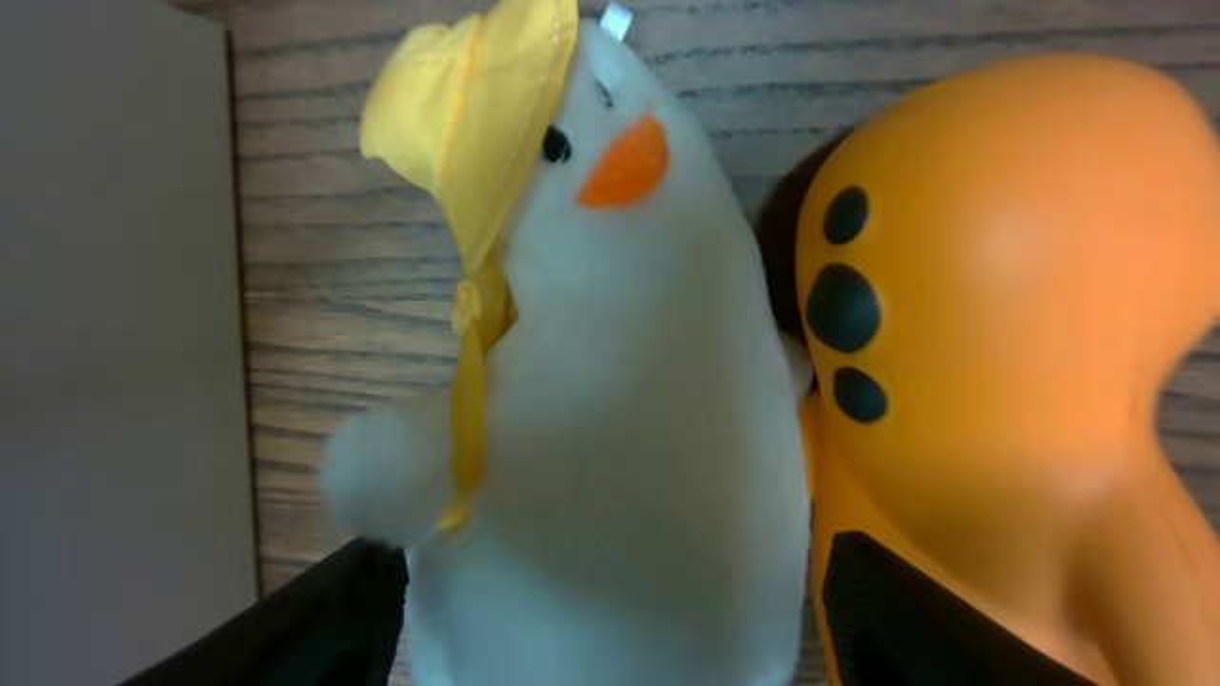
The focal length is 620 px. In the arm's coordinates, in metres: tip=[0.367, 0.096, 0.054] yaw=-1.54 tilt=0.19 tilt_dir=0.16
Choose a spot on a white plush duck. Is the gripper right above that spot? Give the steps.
White plush duck: pixel (607, 570)
Where the gripper would land: (603, 567)
Error right in the picture ~ 0.000 m
Error up in the picture ~ 0.001 m
Picture right, in the arm's axes = (cos(yaw), sin(yaw)) = (cos(-1.54), sin(-1.54)) = (0.031, -1.000)
Picture up, in the arm's axes = (-sin(yaw), cos(yaw)) = (1.000, 0.031)
Move = error right * picture right + error up * picture up = 0.000 * (0.031, -1.000) + 0.001 * (1.000, 0.031) = (0.001, 0.000) m
Goal = tip + move = (0.367, 0.096) + (0.001, 0.000) = (0.368, 0.096) m
Distance to move = sqrt(0.001**2 + 0.000**2) = 0.001 m
Lined up (within 0.02 m)? 0.001 < 0.02, so yes
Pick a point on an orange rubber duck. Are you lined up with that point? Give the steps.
Orange rubber duck: pixel (1011, 231)
Where the gripper would land: (603, 567)
Error right in the picture ~ 0.054 m
Error up in the picture ~ 0.051 m
Picture right, in the arm's axes = (cos(yaw), sin(yaw)) = (cos(-1.54), sin(-1.54)) = (0.031, -1.000)
Picture up, in the arm's axes = (-sin(yaw), cos(yaw)) = (1.000, 0.031)
Move = error right * picture right + error up * picture up = 0.054 * (0.031, -1.000) + 0.051 * (1.000, 0.031) = (0.053, -0.052) m
Goal = tip + move = (0.367, 0.096) + (0.053, -0.052) = (0.420, 0.044) m
Distance to move = sqrt(0.053**2 + (-0.052)**2) = 0.074 m
Lined up (within 0.02 m)? 0.074 >= 0.02, so no
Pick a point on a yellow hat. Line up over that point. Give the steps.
Yellow hat: pixel (467, 88)
Where the gripper would land: (603, 567)
Error right in the picture ~ -0.022 m
Error up in the picture ~ 0.072 m
Picture right, in the arm's axes = (cos(yaw), sin(yaw)) = (cos(-1.54), sin(-1.54)) = (0.031, -1.000)
Picture up, in the arm's axes = (-sin(yaw), cos(yaw)) = (1.000, 0.031)
Move = error right * picture right + error up * picture up = -0.022 * (0.031, -1.000) + 0.072 * (1.000, 0.031) = (0.071, 0.024) m
Goal = tip + move = (0.367, 0.096) + (0.071, 0.024) = (0.438, 0.120) m
Distance to move = sqrt(0.071**2 + 0.024**2) = 0.075 m
Lined up already (within 0.02 m)? 0.075 >= 0.02, so no
